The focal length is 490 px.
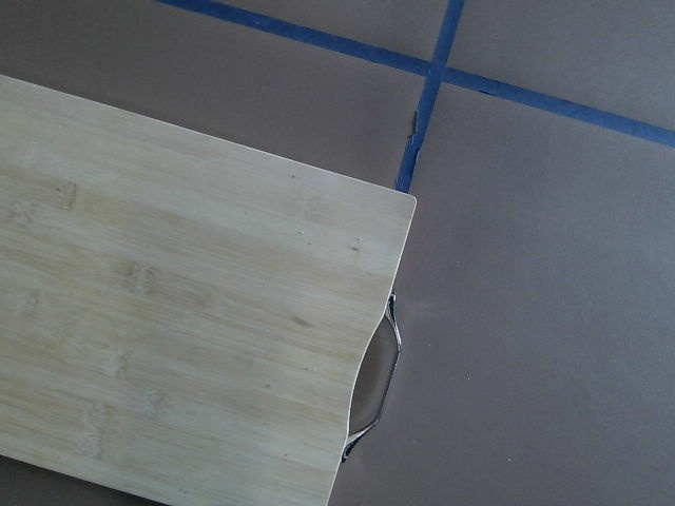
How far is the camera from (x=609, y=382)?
13.08 inches

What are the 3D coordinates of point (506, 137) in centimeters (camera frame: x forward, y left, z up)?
(32.8, -11.3, 7.7)

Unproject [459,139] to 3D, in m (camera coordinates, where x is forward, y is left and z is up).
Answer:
(0.328, -0.081, 0.075)

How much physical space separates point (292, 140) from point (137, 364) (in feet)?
0.593

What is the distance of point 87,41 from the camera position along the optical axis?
328mm

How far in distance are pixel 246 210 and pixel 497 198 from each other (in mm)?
168

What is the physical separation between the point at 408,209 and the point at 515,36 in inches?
5.40

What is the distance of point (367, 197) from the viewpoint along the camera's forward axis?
0.321 meters

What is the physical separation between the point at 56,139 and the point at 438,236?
262 mm

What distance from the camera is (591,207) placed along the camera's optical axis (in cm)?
32.9

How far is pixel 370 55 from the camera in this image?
327mm

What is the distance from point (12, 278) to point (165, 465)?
0.525 feet

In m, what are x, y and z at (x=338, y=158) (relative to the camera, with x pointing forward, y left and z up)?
(0.328, 0.001, 0.063)

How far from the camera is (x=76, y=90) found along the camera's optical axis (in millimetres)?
328

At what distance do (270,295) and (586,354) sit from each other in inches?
8.59

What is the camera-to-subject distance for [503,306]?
33.1 cm

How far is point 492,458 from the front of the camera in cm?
33.3

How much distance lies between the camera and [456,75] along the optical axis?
0.327 meters
